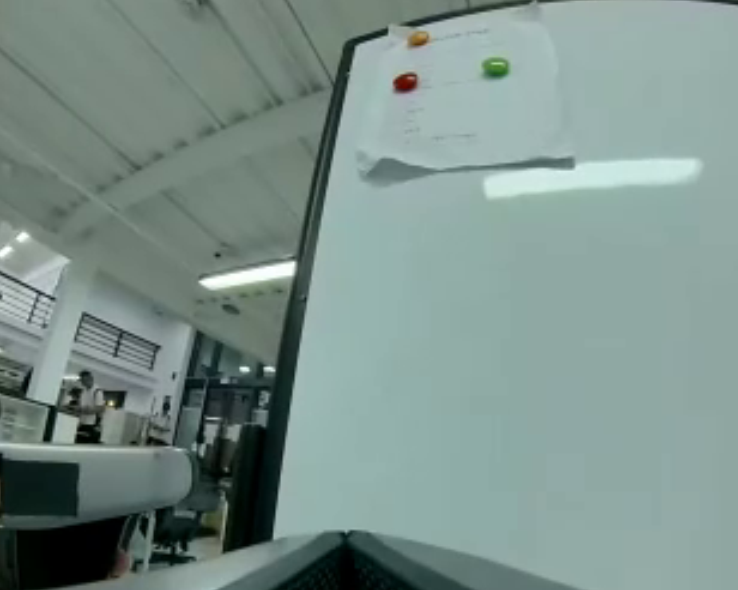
Looking through the camera, the green magnet located at <497, 68> is about 36.4 centimetres away.
The range from the camera to the point at <269, 442> is 26.1 centimetres.
Measured from the camera, the point at <343, 308> is 29.8 centimetres away.
In the comparison between the point at <669, 490> and the point at <259, 250>, the closer to the camera is the point at <669, 490>.
The green magnet located at <497, 68> lies at a distance from the point at <343, 308> of about 31.0 centimetres.
Between the point at <68, 243> and the point at <259, 250>, the distance is 168.3 centimetres.
